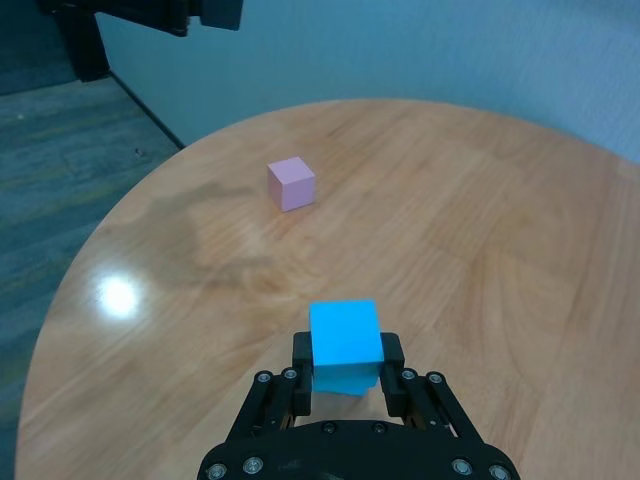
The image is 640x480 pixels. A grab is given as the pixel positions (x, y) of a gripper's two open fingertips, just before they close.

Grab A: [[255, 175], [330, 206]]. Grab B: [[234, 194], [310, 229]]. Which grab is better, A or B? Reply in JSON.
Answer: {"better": "A", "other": "slips"}

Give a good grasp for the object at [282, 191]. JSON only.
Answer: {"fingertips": [[261, 199], [316, 183]]}

